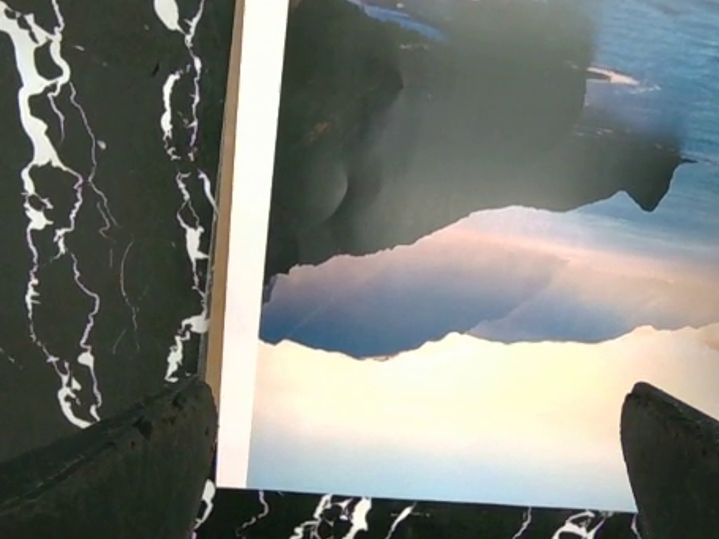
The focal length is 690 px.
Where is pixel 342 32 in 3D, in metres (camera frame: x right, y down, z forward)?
(-0.006, -0.094, 0.278)

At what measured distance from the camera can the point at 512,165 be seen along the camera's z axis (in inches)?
11.76

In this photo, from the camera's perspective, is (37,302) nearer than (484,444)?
Yes

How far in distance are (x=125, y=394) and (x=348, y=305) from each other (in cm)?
11.7

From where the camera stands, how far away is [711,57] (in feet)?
0.930

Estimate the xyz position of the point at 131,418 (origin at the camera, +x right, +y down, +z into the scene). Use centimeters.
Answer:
(-3.8, 2.5, 11.7)

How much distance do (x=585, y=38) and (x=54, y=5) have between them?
0.209 m

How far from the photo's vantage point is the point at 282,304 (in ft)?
1.051

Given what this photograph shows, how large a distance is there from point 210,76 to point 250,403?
6.04 inches

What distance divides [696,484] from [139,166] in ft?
0.842

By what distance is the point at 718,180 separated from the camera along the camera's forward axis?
0.303 metres

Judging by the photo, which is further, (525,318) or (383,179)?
(525,318)

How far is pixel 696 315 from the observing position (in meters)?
0.328

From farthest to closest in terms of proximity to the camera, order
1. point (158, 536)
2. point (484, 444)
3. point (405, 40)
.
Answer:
point (484, 444) > point (405, 40) > point (158, 536)

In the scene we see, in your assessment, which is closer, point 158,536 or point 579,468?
point 158,536

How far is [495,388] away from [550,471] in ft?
0.217

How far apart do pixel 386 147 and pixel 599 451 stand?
202 mm

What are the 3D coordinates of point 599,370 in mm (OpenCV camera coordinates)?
(123, 52, 338)

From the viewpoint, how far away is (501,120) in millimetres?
292

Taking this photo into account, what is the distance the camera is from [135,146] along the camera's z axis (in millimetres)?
296

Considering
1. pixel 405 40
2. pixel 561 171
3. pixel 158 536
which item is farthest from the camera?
pixel 561 171

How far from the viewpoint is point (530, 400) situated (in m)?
0.344

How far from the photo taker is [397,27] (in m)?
0.278
